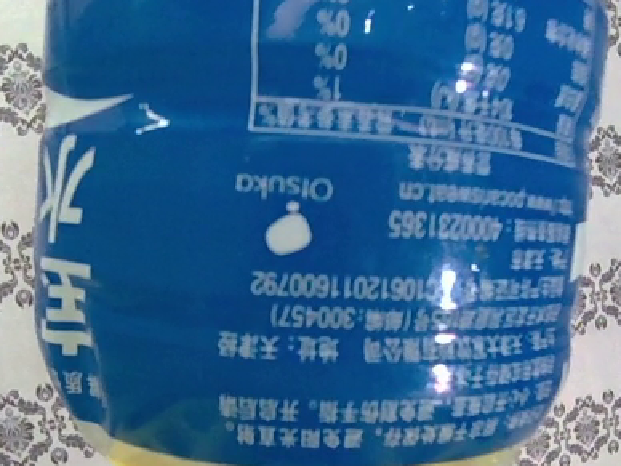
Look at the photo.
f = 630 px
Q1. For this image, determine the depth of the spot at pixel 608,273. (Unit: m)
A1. approximately 0.65 m

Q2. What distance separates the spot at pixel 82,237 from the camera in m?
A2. approximately 0.06 m

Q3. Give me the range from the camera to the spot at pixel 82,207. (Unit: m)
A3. approximately 0.06 m

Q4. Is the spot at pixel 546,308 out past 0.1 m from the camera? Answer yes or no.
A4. no

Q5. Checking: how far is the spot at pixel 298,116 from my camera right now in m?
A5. approximately 0.06 m

